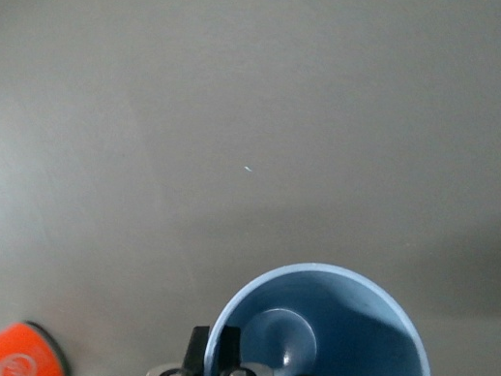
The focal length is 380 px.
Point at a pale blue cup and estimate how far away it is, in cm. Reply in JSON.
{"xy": [335, 345], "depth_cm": 18.8}
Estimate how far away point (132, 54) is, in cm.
43.1
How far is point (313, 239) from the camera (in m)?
0.392
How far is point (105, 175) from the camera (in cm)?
52.8
